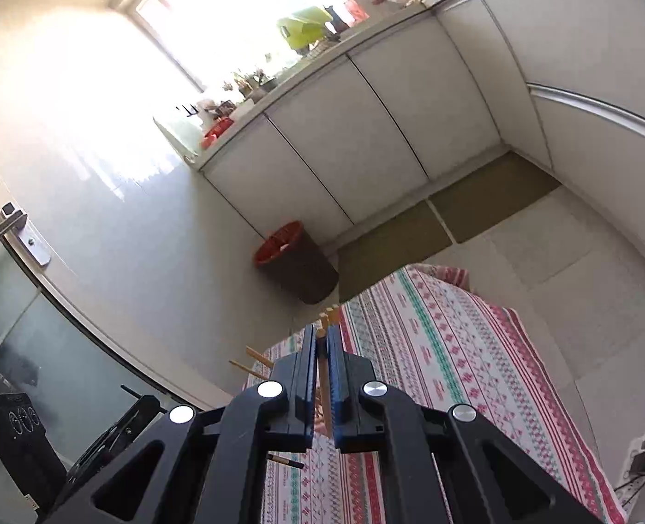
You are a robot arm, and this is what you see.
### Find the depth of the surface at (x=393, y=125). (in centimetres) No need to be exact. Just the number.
102

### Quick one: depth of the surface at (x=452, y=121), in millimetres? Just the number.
977

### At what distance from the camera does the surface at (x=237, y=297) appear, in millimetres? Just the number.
1024

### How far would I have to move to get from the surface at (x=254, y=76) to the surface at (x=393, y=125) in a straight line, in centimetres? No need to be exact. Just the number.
96

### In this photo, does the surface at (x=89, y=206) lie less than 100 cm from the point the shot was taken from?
Yep

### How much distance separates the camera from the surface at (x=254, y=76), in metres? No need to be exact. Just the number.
1.39

